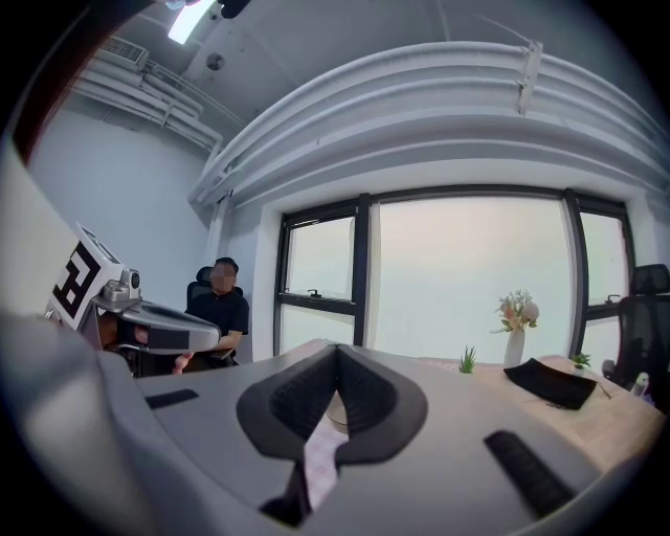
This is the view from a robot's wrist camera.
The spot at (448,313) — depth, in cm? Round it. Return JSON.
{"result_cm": 92}
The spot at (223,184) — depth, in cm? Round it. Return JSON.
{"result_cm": 135}
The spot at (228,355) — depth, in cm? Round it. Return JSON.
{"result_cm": 83}
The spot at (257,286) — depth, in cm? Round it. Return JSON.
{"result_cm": 141}
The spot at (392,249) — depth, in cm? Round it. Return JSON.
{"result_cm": 116}
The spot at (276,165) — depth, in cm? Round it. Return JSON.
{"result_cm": 120}
